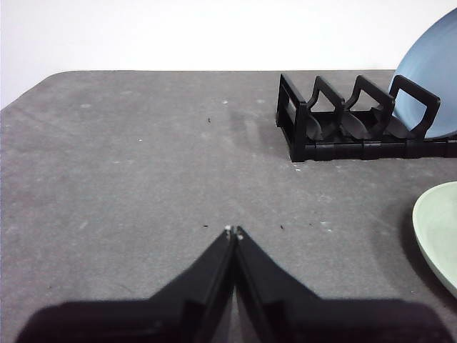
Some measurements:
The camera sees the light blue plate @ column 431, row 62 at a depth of 478 mm.
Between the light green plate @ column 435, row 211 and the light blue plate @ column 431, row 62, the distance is 278 mm.
